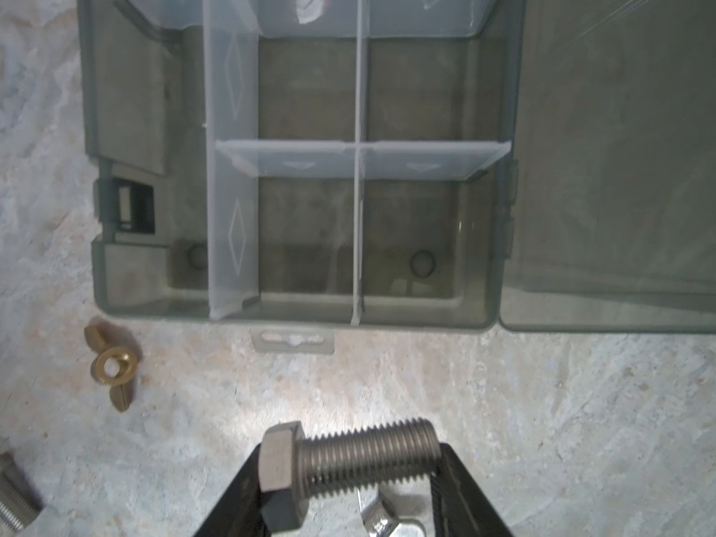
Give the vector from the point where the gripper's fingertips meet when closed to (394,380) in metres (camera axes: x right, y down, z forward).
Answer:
(0.026, 0.013, 0.102)

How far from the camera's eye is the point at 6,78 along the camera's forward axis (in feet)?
0.634

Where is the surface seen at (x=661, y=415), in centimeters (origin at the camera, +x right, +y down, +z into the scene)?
(19.1, 8.6, 18.6)

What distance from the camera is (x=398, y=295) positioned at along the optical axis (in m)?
0.188

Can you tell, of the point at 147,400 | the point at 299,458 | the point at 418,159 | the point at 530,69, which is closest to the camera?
the point at 299,458

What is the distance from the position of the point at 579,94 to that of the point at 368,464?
0.211 m

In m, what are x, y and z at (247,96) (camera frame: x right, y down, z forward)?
(-0.060, -0.087, 0.168)

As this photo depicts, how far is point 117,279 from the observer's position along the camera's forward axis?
0.155 meters

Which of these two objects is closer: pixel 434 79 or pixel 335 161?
pixel 335 161

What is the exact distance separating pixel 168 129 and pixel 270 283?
0.108m

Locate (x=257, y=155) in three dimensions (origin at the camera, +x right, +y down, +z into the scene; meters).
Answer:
(-0.048, -0.050, 0.146)

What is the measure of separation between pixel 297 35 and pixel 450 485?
0.213 meters

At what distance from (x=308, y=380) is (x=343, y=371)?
0.024 m

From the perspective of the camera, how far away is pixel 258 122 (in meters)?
0.185

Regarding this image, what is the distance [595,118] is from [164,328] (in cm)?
28.9

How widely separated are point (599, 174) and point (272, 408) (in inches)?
9.53

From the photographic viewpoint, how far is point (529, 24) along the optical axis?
17.6 centimetres

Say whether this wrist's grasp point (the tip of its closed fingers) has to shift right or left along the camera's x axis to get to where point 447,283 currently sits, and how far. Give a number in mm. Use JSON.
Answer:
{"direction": "right", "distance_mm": 57}

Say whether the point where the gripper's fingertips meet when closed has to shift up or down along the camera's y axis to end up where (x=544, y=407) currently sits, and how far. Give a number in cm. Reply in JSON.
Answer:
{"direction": "down", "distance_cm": 2.8}

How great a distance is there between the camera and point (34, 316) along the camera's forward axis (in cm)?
20.1

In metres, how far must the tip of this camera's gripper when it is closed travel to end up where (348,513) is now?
0.149

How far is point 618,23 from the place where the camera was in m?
0.175

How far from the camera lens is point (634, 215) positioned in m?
0.180

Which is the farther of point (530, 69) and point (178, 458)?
point (178, 458)

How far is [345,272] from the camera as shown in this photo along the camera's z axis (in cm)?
18.9

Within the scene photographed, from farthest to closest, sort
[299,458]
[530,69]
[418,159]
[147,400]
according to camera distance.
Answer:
1. [147,400]
2. [530,69]
3. [418,159]
4. [299,458]
